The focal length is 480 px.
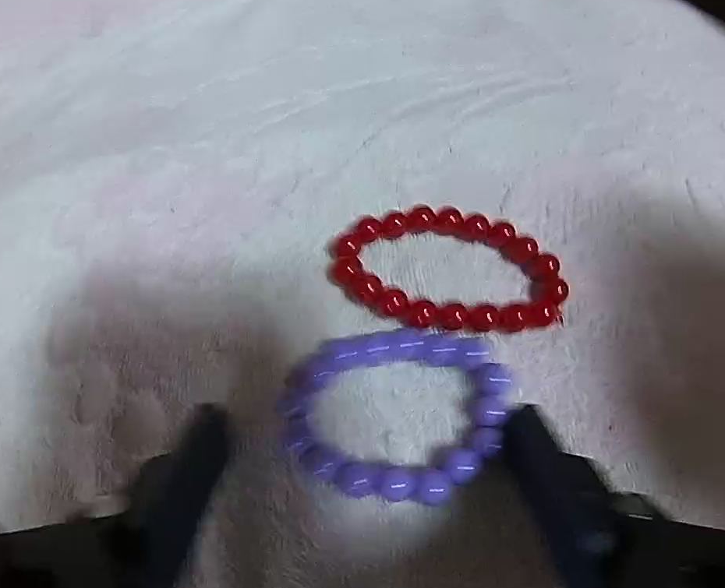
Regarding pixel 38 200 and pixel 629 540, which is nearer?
pixel 629 540

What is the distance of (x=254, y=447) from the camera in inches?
4.82

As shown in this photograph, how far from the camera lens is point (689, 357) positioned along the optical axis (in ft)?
0.437

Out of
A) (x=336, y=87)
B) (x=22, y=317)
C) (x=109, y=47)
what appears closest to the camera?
(x=22, y=317)

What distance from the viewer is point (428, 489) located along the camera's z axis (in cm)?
11.0

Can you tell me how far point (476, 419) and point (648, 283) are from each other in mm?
86

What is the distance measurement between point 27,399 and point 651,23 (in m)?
0.495

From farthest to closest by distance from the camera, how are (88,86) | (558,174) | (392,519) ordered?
(88,86)
(558,174)
(392,519)

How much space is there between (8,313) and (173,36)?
23.9 centimetres

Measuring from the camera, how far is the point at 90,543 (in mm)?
64

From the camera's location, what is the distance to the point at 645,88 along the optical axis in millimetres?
239

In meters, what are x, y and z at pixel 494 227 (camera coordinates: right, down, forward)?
(0.045, -0.023, 0.159)

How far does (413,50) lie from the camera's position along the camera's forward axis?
25.1 cm

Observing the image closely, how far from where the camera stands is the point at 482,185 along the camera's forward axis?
177 millimetres

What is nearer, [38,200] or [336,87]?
[38,200]

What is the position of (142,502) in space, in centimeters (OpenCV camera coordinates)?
(-4.0, 3.9, 7.6)

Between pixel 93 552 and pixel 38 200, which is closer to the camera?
pixel 93 552

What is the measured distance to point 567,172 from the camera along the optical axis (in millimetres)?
184

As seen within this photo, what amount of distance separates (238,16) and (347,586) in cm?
35.2

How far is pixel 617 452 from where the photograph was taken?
0.117 m

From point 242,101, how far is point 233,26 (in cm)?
12.1

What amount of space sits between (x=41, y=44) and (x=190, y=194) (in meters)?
0.330

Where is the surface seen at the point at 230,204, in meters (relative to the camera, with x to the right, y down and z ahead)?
(-0.050, -0.034, 0.176)
